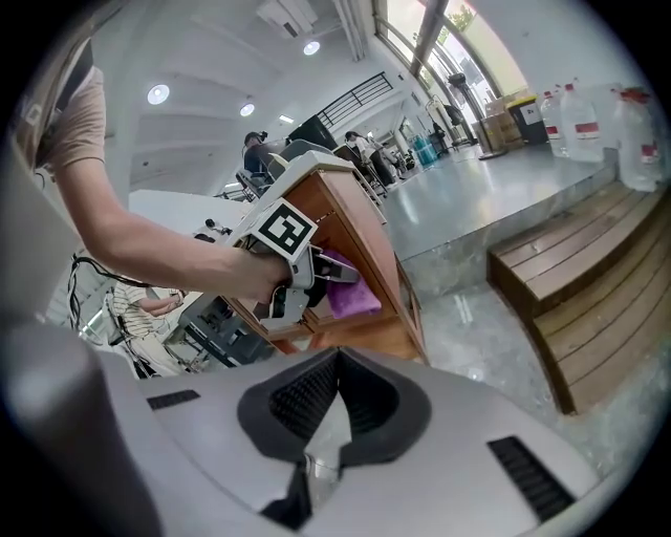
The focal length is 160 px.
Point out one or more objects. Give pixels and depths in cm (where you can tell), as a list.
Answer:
- cabinet (363,227)
- cloth (351,297): 27.7 cm

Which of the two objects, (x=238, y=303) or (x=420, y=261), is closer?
(x=238, y=303)

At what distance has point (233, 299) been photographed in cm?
52.4

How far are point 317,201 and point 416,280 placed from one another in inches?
25.64

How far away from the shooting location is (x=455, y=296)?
69.6cm

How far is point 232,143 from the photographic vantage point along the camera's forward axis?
13.410ft

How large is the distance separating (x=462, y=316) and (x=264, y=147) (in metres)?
1.860

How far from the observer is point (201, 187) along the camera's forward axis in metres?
4.214

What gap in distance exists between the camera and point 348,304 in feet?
0.897

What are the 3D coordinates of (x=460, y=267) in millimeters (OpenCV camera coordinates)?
(576, -14, 639)

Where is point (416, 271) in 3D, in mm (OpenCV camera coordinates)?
(369, 1, 703)

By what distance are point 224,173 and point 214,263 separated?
23.751ft

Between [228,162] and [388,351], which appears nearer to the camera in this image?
[388,351]

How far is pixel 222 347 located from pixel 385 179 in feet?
11.446

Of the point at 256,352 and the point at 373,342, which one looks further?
the point at 256,352

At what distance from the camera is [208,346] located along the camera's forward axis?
1181 mm

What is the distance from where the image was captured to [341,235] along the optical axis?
0.286 m

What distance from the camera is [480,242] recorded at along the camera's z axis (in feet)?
1.823
